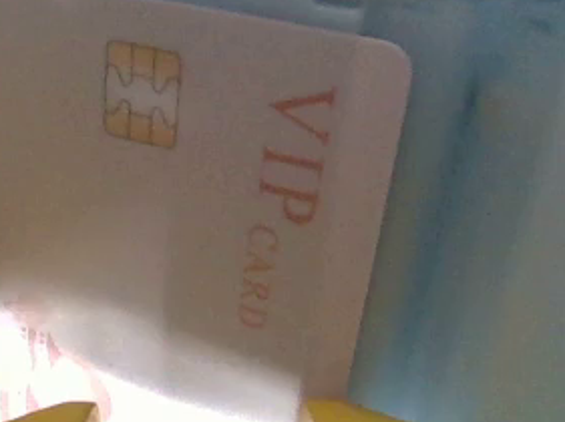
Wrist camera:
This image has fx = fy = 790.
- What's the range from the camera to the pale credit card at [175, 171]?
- 3.3 inches
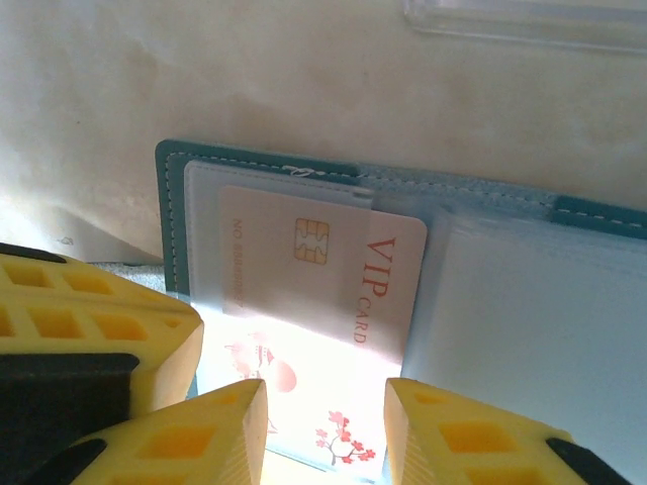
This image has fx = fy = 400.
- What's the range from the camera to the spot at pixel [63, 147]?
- 5.0 inches
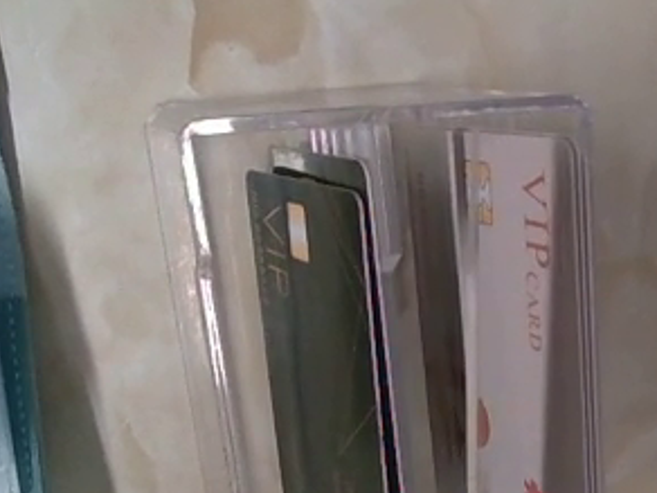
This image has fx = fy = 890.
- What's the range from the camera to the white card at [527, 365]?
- 5.8 inches
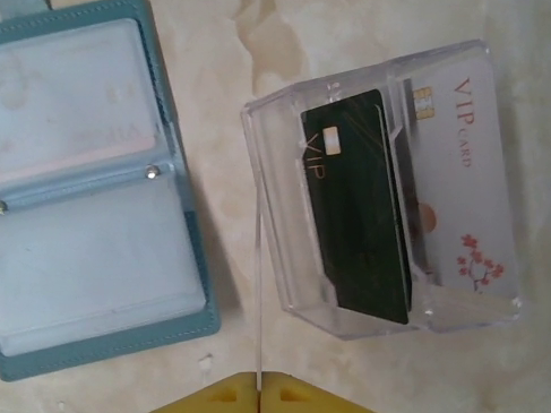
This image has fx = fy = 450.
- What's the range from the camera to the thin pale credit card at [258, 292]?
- 8.7 inches
